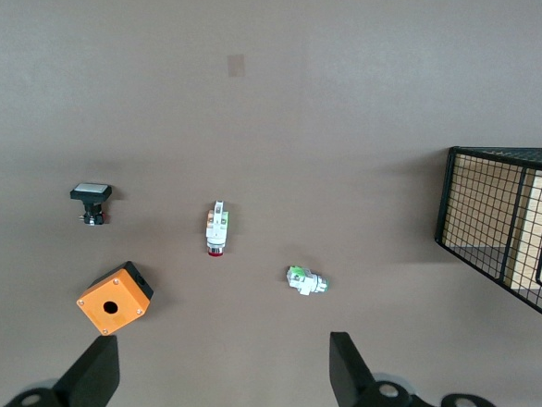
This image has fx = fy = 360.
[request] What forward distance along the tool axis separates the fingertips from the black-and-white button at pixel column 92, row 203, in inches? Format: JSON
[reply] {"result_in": 14.6}
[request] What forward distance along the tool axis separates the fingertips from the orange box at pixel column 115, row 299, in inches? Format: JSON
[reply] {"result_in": 14.0}
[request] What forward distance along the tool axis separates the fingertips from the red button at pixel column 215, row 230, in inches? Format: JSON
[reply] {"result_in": 14.6}
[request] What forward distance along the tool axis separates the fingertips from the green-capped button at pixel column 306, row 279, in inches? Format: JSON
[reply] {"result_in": 15.3}
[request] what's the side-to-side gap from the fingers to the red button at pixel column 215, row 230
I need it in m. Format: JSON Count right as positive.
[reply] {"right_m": -0.039}
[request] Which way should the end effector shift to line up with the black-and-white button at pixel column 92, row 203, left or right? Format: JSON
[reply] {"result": "left"}
